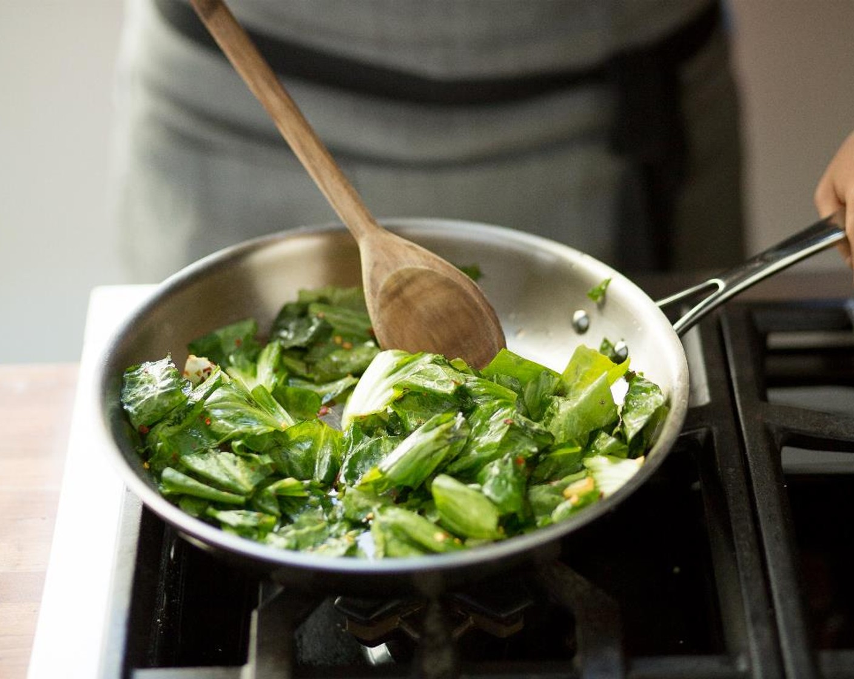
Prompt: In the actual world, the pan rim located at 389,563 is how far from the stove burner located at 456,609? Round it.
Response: 8 centimetres.

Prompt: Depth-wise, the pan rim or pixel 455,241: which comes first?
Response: The pan rim.

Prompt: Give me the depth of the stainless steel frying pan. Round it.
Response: 85 centimetres.

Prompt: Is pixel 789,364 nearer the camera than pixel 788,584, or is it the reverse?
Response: Pixel 788,584.

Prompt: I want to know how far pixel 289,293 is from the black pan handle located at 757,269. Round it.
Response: 26 centimetres.

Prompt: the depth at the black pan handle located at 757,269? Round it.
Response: 77 centimetres.

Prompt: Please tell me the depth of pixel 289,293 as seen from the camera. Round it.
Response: 85 centimetres.

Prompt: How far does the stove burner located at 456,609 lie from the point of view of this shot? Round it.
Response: 69 centimetres.

